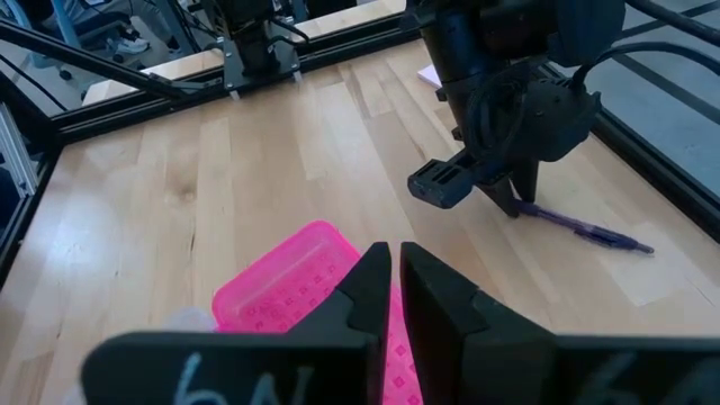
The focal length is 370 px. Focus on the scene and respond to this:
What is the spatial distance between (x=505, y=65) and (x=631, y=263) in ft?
0.682

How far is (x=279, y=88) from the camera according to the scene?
597mm

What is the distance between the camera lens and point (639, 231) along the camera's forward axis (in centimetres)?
33.6

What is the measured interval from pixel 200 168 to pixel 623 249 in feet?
1.634

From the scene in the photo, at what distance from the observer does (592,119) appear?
10.67 inches

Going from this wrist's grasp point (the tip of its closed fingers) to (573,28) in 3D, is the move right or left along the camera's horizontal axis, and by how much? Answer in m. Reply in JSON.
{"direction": "right", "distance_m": 0.118}

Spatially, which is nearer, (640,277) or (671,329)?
(671,329)

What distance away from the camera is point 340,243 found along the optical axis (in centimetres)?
38.1

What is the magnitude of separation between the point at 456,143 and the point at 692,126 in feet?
5.169

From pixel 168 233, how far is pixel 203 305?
12.0cm

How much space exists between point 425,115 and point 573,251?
0.252 metres

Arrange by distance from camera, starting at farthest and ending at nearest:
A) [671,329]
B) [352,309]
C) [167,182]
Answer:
1. [167,182]
2. [671,329]
3. [352,309]

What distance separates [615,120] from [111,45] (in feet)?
10.094

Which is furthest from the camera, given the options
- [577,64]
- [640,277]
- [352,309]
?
[640,277]

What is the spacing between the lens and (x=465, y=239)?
1.187ft

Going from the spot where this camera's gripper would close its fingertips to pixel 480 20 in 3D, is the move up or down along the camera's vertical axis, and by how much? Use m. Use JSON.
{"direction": "up", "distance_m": 0.143}

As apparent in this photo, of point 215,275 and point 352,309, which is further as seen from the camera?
point 215,275

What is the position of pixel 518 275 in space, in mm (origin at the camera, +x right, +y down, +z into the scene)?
(146, 67, 329)

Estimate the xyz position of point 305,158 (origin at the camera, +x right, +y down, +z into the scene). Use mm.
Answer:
(-68, -57, 478)

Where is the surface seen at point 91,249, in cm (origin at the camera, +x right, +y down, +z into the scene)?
(-32.3, 5.8, 43.7)

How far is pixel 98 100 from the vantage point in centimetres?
66.3

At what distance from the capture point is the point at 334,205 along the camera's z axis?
16.44 inches

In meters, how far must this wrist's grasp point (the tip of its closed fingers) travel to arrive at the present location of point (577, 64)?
0.204

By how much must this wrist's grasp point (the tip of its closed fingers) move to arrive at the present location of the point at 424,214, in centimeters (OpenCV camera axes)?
(6.1, -0.4, 28.0)

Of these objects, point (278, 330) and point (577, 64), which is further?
point (278, 330)

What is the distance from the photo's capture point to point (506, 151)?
295 millimetres

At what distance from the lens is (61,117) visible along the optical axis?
586 mm
